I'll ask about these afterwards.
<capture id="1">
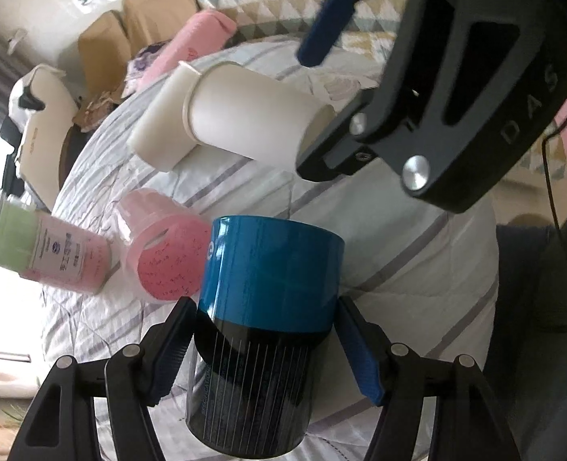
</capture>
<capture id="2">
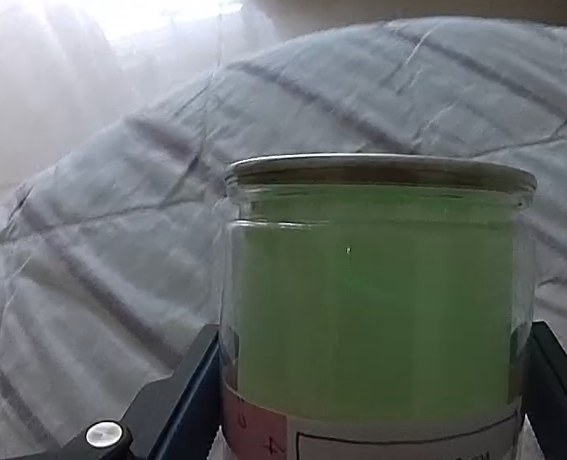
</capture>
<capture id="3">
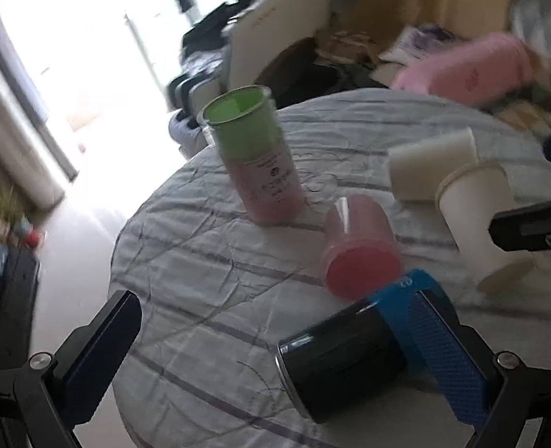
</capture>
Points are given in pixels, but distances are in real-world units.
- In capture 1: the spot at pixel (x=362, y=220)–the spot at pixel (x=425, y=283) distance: 5.7 centimeters
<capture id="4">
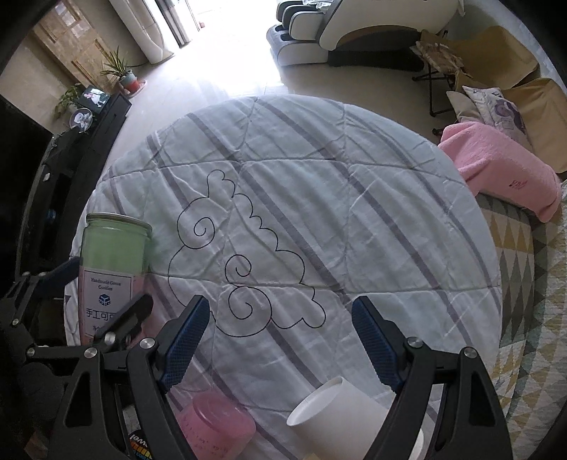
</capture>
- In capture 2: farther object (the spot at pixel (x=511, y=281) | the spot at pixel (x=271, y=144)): the spot at pixel (x=271, y=144)
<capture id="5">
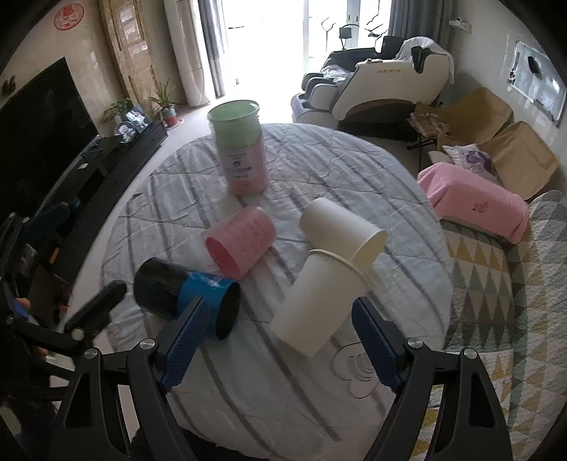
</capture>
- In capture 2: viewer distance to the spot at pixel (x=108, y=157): 22.6 centimeters
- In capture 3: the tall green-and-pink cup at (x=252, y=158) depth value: 28.0 centimeters
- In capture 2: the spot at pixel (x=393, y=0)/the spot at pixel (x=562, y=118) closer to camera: the spot at pixel (x=562, y=118)
